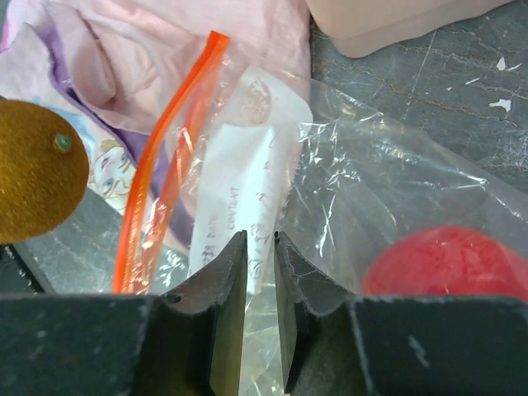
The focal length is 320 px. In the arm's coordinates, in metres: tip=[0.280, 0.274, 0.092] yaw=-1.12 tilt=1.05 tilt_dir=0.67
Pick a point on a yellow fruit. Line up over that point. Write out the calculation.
Yellow fruit: pixel (44, 167)
Going straight down, the gripper lands at: (304, 236)
Offset right in the picture ≈ -0.070 m
Offset up in the picture ≈ 0.026 m
Picture right, in the arm's axes = (cos(yaw), sin(yaw)) = (cos(-1.12), sin(-1.12)) = (0.436, -0.900)
Picture up, in the arm's axes = (-sin(yaw), cos(yaw)) = (0.900, 0.436)
Move = offset right × picture right + offset up × picture up = -0.070 × (0.436, -0.900) + 0.026 × (0.900, 0.436) = (-0.007, 0.074) m
Target = tip + move = (0.280, 0.274) + (-0.007, 0.074) = (0.273, 0.348) m
Distance to move = √((-0.007)² + 0.074²) = 0.074 m
Lined up to begin with (within 0.02 m)? 0.074 ≥ 0.02, so no
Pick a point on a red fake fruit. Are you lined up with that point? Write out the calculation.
Red fake fruit: pixel (446, 259)
Going straight down, the gripper lands at: (304, 236)
Offset right in the picture ≈ 0.079 m
Offset up in the picture ≈ -0.012 m
Picture right, in the arm's axes = (cos(yaw), sin(yaw)) = (cos(-1.12), sin(-1.12)) = (0.436, -0.900)
Picture up, in the arm's axes = (-sin(yaw), cos(yaw)) = (0.900, 0.436)
Move = offset right × picture right + offset up × picture up = 0.079 × (0.436, -0.900) + (-0.012) × (0.900, 0.436) = (0.024, -0.076) m
Target = tip + move = (0.280, 0.274) + (0.024, -0.076) = (0.304, 0.198) m
Distance to move = √(0.024² + (-0.076)²) = 0.080 m
Lined up (within 0.02 m)? 0.080 ≥ 0.02, so no
